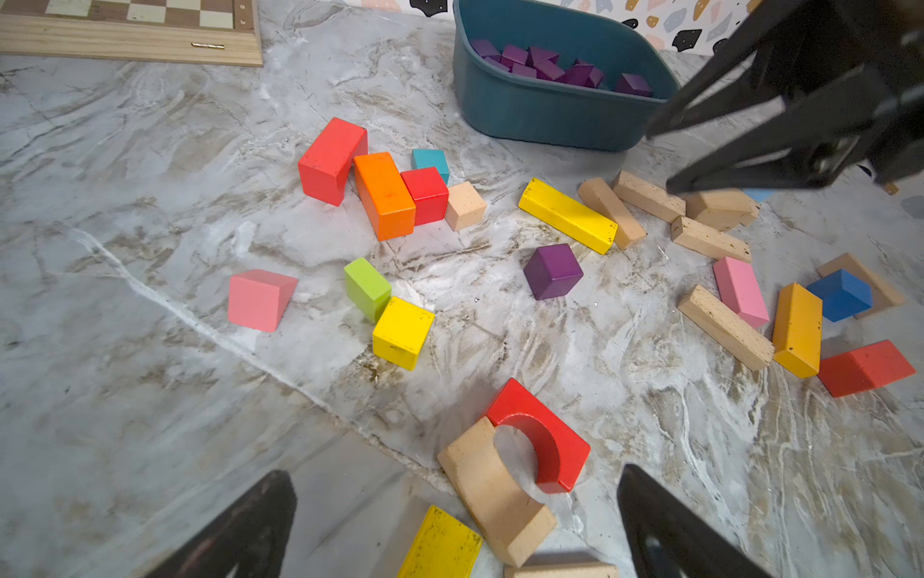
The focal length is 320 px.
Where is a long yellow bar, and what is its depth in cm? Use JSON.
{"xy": [553, 207], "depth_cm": 29.2}
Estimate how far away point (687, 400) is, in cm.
24.4
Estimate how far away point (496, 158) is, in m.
0.333
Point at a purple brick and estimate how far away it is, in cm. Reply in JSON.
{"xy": [553, 271], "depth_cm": 23.6}
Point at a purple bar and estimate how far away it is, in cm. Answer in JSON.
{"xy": [515, 55], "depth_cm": 37.9}
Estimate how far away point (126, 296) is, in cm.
19.5
